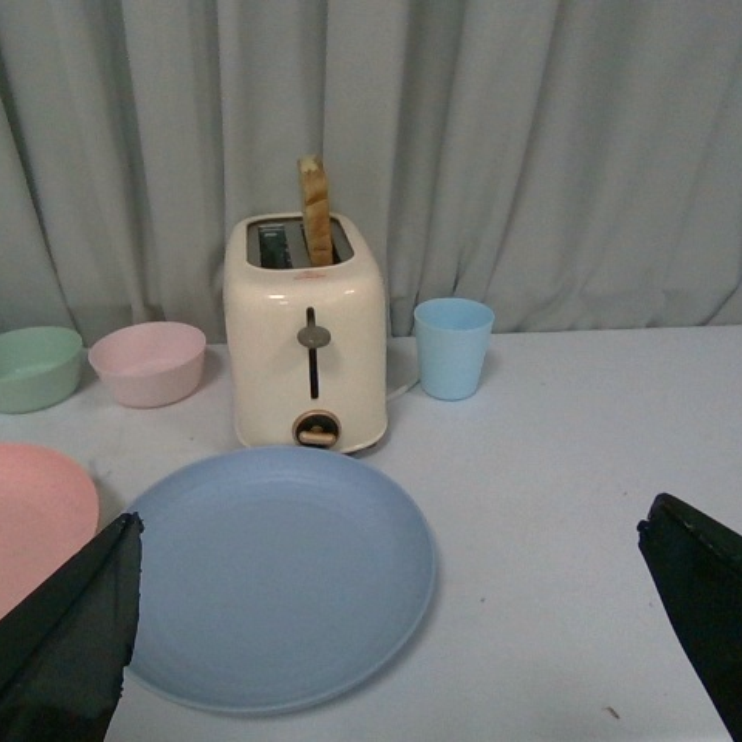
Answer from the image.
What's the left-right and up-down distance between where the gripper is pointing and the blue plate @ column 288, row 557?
3.0 cm left / 26.2 cm down
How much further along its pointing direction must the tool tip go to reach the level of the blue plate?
approx. 24.2 cm
